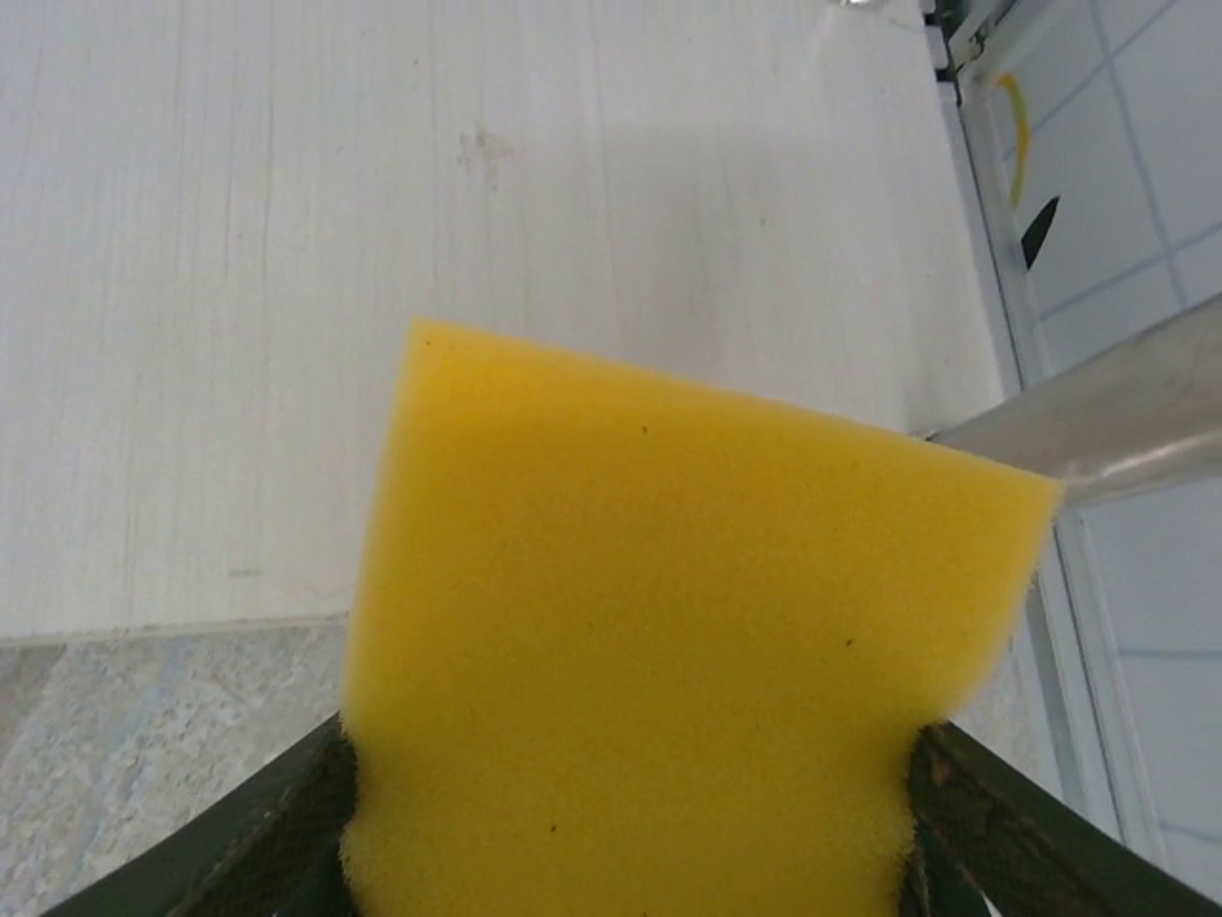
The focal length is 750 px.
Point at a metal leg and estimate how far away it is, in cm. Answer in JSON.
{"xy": [1121, 425], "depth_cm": 12.7}
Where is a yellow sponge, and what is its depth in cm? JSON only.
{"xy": [669, 612], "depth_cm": 7.7}
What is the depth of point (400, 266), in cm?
17.2
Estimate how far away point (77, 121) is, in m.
0.17
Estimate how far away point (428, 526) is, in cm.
7.4
